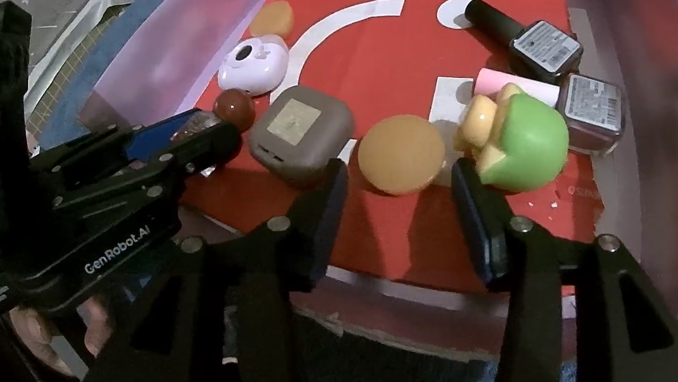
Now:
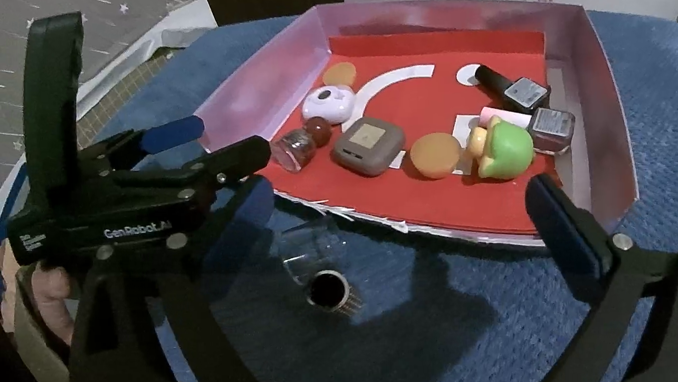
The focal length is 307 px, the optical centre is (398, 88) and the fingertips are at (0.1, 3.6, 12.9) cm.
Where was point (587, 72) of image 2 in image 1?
[628, 17]
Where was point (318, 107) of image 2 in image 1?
[235, 72]
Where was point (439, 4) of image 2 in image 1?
out of view
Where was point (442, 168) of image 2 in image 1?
[410, 182]
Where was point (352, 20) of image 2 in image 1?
out of view
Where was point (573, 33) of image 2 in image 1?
out of view
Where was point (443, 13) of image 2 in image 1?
out of view
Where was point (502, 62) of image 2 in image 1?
out of view
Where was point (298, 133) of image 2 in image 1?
[200, 118]
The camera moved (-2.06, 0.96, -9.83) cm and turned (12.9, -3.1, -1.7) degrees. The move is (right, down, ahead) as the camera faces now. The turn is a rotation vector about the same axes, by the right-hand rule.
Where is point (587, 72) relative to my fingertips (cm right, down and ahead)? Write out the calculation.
Same point in image 1: (628, 17)
Lens distortion: too large to triangulate
Depth ≈ 22.9 cm
Right of the camera ≈ 16.4 cm
Down from the camera ≈ -1.4 cm
From the fingertips = (right, down, depth) − fingertips = (16.4, -1.4, 22.9) − (0.1, 3.6, 12.9) = (16.3, -5.0, 10.0) cm
Between the fingers? no
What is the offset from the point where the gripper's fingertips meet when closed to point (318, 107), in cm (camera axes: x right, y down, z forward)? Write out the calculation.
Same point in image 1: (235, 72)
Lens distortion: too large to triangulate
Depth ≈ 27.7 cm
Right of the camera = (x − centre x) × depth ÷ focal length = (318 − 398) × 27.7 ÷ 307 = -7.2 cm
Down from the camera = (y − centre y) × depth ÷ focal length = (107 − 88) × 27.7 ÷ 307 = 1.7 cm
From the fingertips = (right, down, depth) − fingertips = (-7.2, 1.7, 27.7) − (0.1, 3.6, 12.9) = (-7.3, -1.9, 14.8) cm
Between the fingers? no
